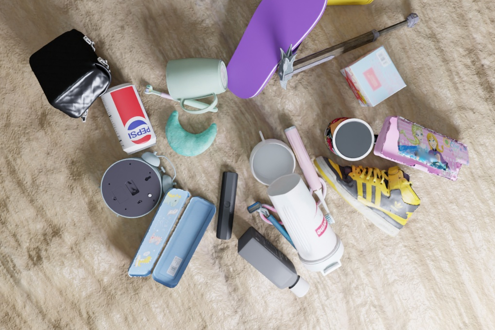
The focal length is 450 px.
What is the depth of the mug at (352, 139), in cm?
91.0
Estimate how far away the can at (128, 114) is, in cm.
89.8
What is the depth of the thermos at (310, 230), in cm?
89.5
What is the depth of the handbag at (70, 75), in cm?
86.5
